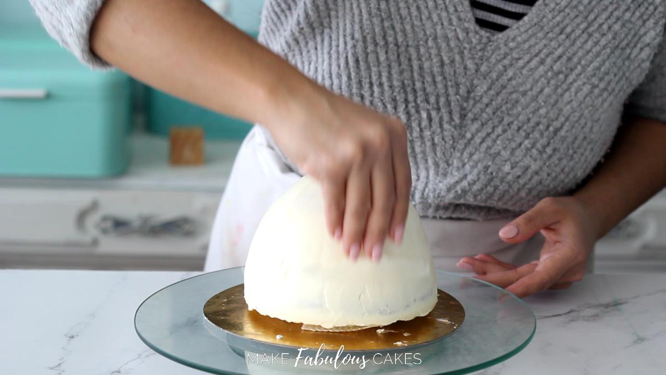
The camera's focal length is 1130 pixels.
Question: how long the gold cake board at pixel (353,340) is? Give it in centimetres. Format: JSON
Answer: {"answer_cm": 19.5}

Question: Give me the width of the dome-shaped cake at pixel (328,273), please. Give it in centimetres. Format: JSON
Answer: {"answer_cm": 15.1}

